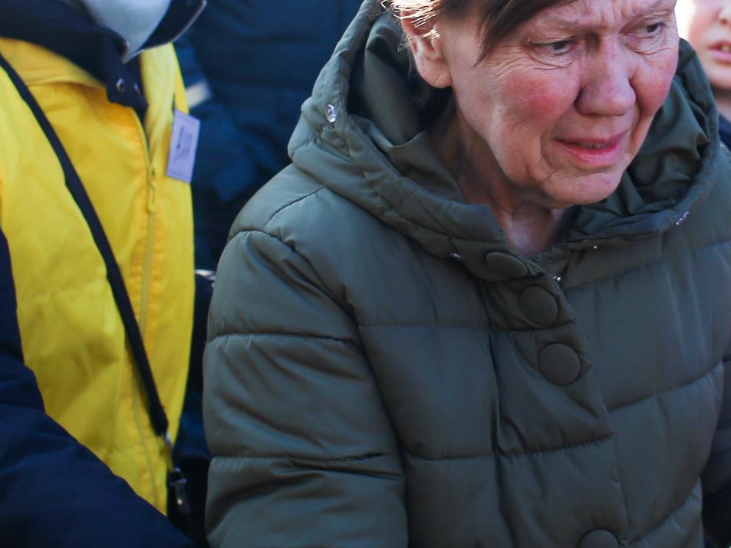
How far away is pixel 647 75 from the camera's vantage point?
1.62 meters

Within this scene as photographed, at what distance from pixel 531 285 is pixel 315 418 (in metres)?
0.23

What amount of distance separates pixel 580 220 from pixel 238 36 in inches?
87.7

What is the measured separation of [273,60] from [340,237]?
2.24 meters

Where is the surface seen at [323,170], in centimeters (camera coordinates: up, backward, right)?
(10, -164, -4)

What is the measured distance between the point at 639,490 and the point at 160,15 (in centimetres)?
92

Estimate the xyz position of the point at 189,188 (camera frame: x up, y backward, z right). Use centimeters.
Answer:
(12, -247, -24)

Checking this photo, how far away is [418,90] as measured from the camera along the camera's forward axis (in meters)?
1.76

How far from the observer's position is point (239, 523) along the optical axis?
1.57 m

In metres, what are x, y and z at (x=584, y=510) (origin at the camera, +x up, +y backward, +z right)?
(-0.22, -1.62, 0.21)

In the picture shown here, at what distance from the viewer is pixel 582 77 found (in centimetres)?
159

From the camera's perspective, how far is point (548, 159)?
5.37 ft

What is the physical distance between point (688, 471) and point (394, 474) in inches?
13.4

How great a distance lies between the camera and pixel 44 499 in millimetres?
1637

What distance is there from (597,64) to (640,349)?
0.93 ft

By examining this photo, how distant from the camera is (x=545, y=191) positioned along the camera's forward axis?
166 centimetres

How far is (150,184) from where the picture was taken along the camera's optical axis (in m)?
2.13

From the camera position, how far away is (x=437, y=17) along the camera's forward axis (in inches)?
63.7
